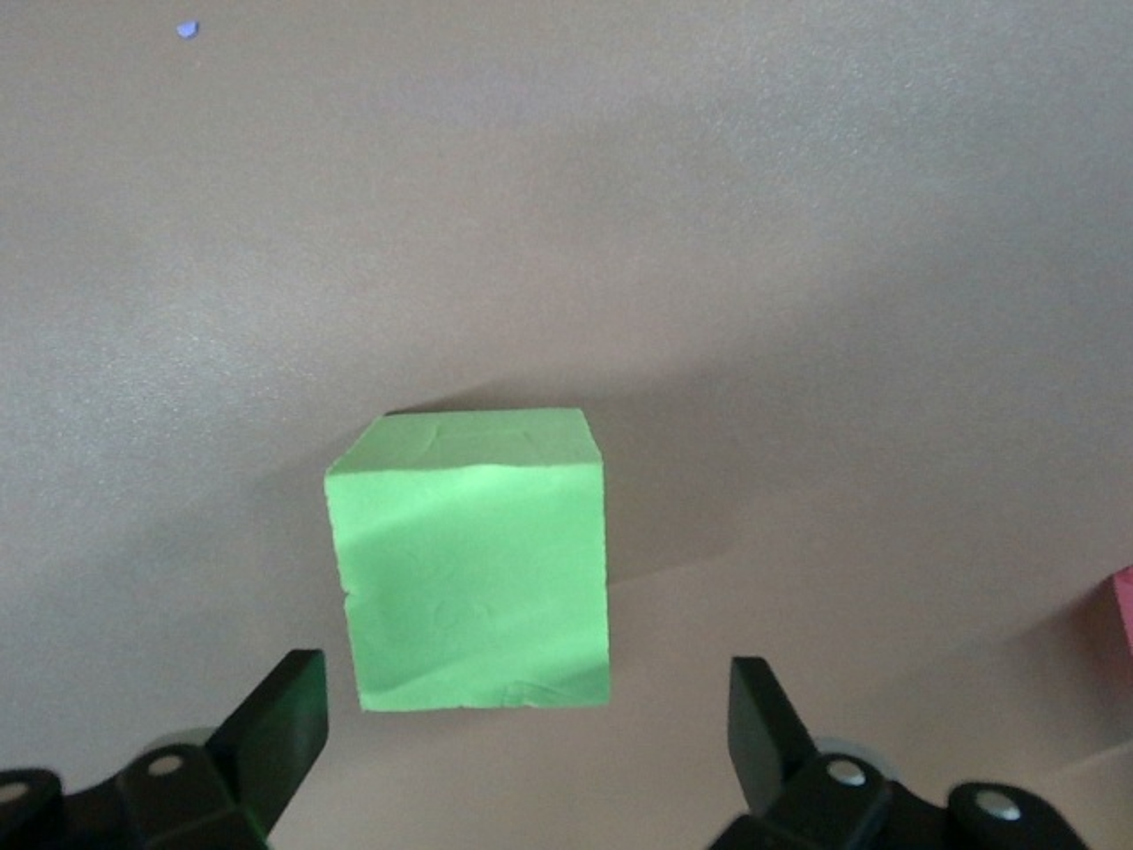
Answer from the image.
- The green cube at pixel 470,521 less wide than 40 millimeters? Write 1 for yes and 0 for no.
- 0
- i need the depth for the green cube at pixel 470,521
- 6 inches
